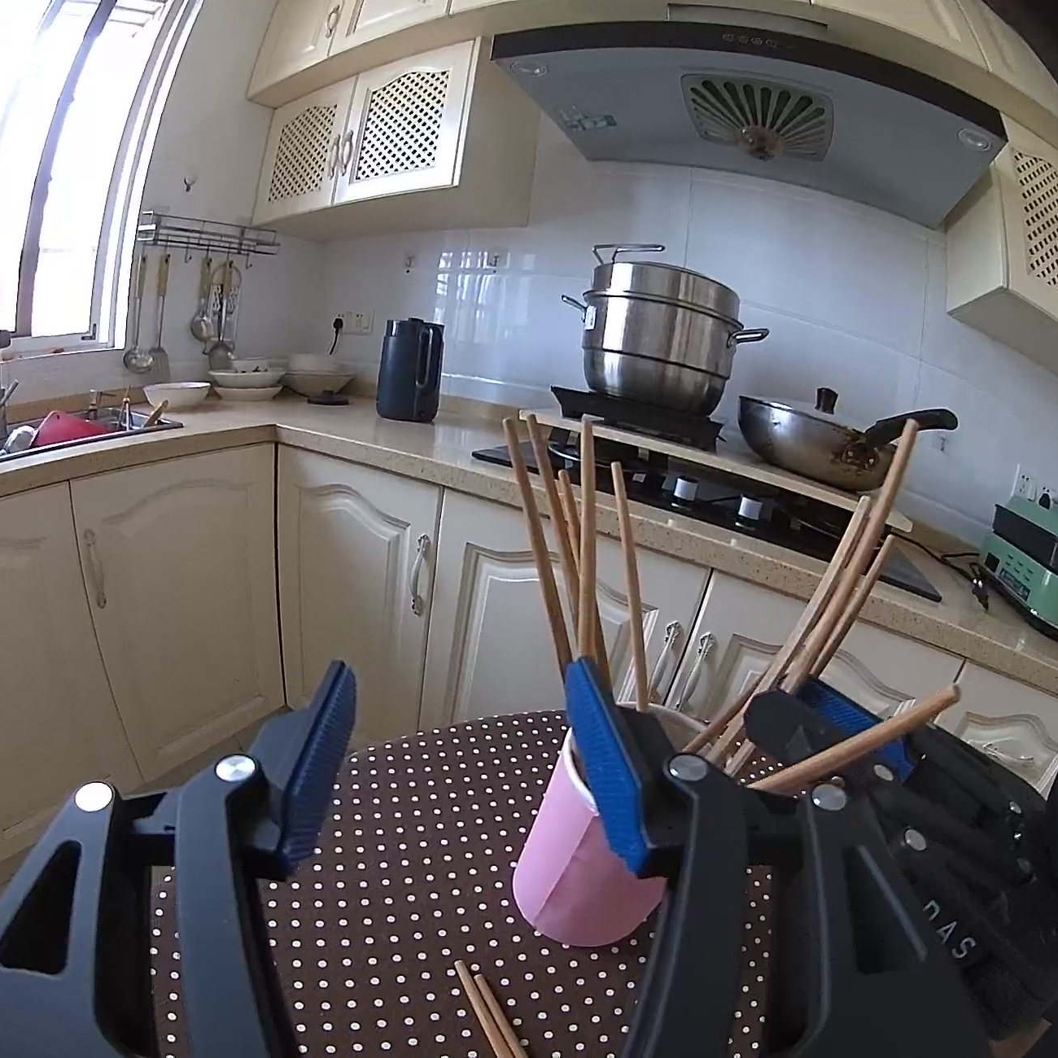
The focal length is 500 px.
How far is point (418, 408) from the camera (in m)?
1.056
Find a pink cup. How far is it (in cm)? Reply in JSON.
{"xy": [574, 890], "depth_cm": 17.1}
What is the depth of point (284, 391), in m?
1.373
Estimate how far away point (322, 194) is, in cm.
102.8
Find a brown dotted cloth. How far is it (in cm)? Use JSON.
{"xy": [406, 887], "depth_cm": 21.4}
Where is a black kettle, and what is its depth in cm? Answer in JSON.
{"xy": [415, 343], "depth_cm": 100.6}
